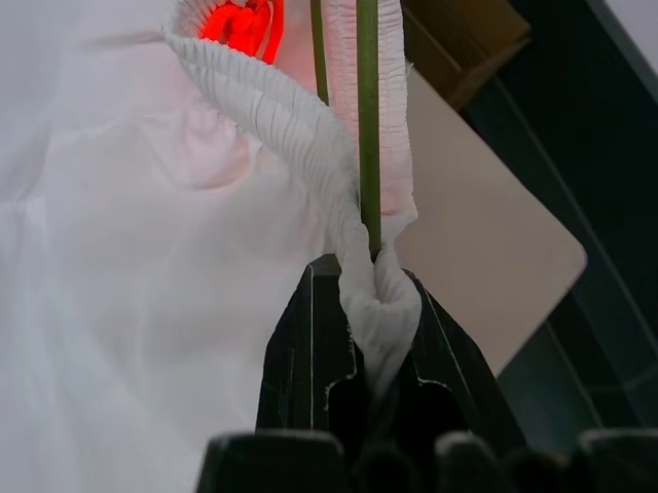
Hey, which is nearer the camera, the point at (53, 365) or the point at (389, 42)? Answer in a sentence. The point at (389, 42) sits closer.
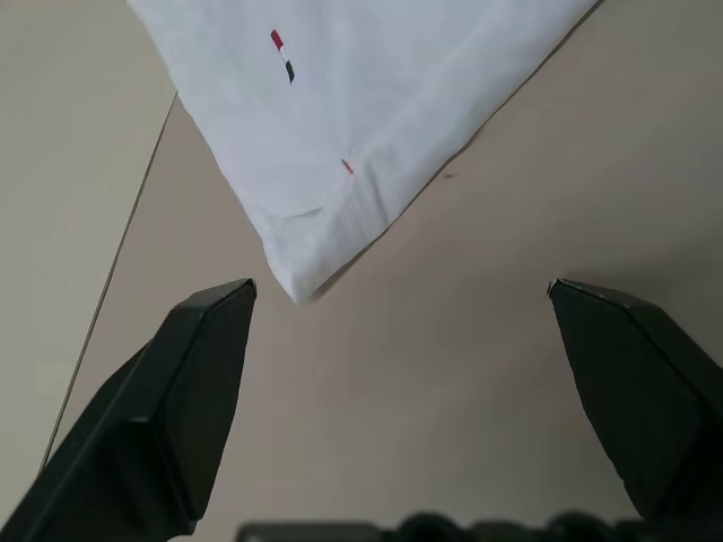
Hey, which is nearer the camera, the point at (314, 87) or the point at (377, 136)? Answer in a sentence. The point at (377, 136) sits closer.
